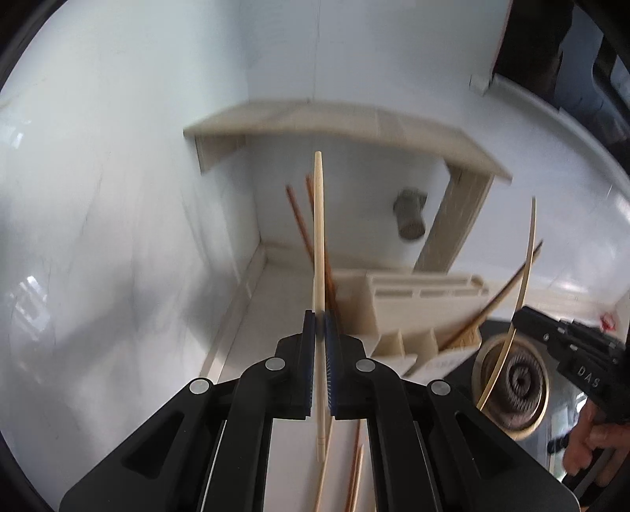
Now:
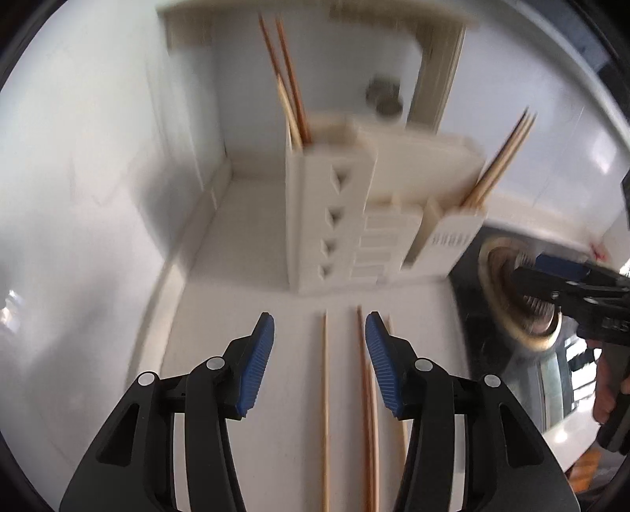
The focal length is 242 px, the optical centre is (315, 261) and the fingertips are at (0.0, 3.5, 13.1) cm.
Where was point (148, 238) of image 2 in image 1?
[195, 341]
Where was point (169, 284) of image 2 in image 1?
[211, 371]
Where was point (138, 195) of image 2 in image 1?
[187, 310]
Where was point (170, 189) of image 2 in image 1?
[212, 297]
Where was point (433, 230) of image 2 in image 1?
[427, 362]
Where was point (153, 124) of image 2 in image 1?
[195, 250]
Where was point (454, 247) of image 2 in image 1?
[446, 367]
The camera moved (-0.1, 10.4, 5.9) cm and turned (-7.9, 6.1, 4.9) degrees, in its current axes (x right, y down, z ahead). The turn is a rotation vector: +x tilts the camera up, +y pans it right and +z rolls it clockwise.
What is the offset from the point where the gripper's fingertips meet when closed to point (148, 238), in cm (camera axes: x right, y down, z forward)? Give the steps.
Match in image 1: (195, 341)
Lens distortion: too large to triangulate
Estimated depth ~ 20.8 cm
Right of the camera ~ -17.5 cm
Down from the camera ~ -2.4 cm
From the fingertips = (right, down, depth) - fingertips = (-17.5, -2.4, 20.8) - (0.0, 3.5, 13.1) = (-17.5, -5.9, 7.7) cm
Is that point where the fingertips would close? no
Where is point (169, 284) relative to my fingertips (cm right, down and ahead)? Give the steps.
Match in image 1: (211, 371)
Lens distortion: too large to triangulate
Estimated depth ~ 23.9 cm
Right of the camera ~ -16.7 cm
Down from the camera ~ 2.6 cm
From the fingertips = (right, down, depth) - fingertips = (-16.7, 2.6, 23.9) - (0.0, 3.5, 13.1) = (-16.7, -0.9, 10.8) cm
Is that point where the fingertips would close? no
